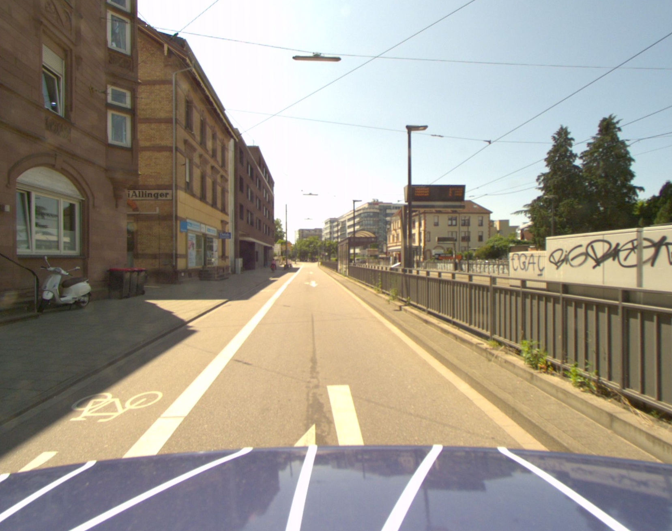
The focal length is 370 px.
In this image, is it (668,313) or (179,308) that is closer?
(668,313)

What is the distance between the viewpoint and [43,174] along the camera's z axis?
9664 mm

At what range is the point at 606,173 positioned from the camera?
41295mm

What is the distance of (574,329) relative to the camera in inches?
143

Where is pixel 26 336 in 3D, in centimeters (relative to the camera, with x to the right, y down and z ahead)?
(-609, 139, 687)

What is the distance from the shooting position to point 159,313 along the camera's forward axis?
33.9 ft

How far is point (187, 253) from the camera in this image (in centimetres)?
2114

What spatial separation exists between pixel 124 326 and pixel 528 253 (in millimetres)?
66026

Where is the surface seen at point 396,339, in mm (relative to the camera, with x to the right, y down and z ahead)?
(1128, 1444, 7292)

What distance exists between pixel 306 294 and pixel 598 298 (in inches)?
523

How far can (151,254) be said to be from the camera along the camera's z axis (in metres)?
19.6

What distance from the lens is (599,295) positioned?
3.39m

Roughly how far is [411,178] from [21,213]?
10339 mm

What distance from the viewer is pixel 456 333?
6.69 meters

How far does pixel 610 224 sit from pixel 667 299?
4670 cm

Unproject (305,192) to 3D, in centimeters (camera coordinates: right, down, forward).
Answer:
(-361, -806, 4042)

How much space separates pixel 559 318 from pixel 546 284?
1.35ft

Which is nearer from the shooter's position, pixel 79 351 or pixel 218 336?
pixel 79 351

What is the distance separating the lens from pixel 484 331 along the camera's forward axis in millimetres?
5472

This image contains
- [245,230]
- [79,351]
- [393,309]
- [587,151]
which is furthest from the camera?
[587,151]

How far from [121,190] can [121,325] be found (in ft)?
22.4

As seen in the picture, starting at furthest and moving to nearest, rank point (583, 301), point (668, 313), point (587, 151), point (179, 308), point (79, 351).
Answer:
point (587, 151)
point (179, 308)
point (79, 351)
point (583, 301)
point (668, 313)

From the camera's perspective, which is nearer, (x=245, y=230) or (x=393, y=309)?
(x=393, y=309)
